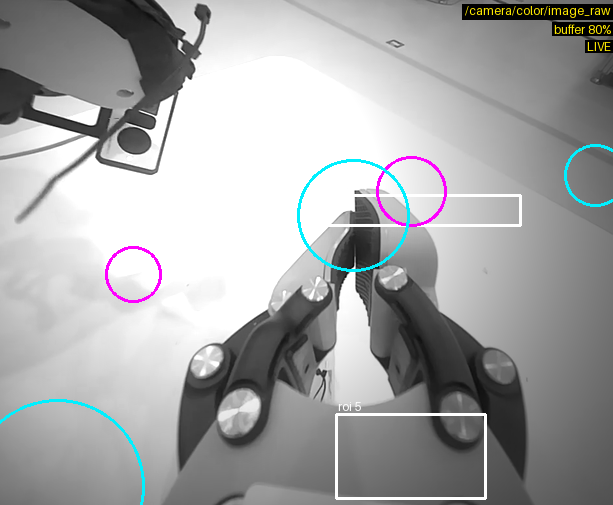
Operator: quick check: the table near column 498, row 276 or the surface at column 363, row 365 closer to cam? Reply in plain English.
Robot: It's the surface at column 363, row 365.
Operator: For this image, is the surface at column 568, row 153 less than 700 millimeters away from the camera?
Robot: no
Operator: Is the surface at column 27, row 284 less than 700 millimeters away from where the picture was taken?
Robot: yes
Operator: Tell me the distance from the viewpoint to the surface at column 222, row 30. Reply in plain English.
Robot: Somewhere near 1989 millimeters.
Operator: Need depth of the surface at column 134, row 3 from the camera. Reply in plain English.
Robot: 91 millimeters, roughly.
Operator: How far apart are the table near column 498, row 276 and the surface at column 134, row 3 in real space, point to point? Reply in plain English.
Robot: Roughly 358 millimeters in a straight line.
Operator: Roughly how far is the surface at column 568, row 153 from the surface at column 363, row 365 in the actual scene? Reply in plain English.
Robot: roughly 1998 millimeters
